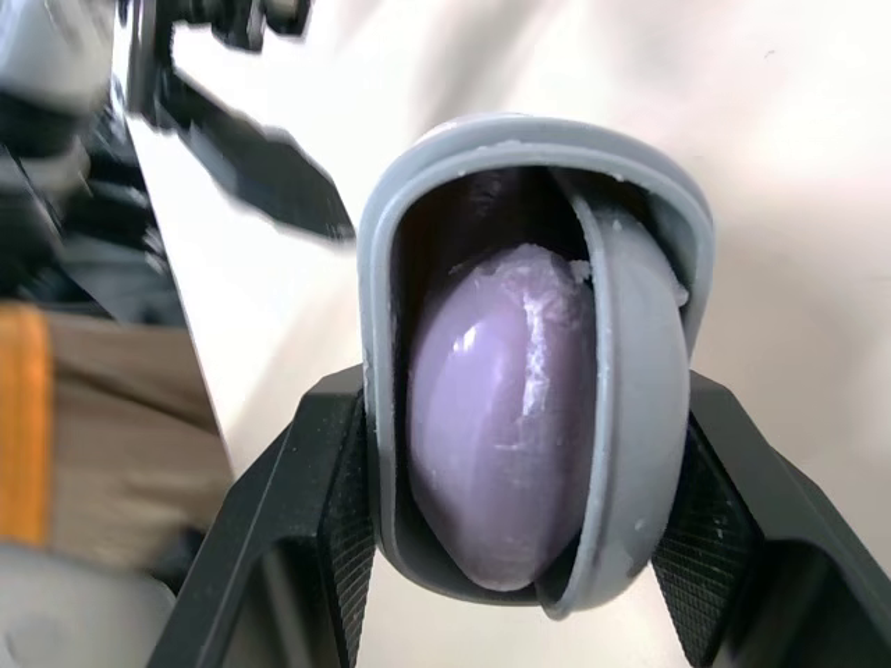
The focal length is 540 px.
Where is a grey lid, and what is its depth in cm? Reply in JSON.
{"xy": [627, 521], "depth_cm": 6.0}
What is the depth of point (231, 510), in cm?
6.1
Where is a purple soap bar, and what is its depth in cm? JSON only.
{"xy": [503, 372], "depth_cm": 5.8}
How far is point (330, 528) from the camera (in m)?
0.058
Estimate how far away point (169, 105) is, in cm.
15.3
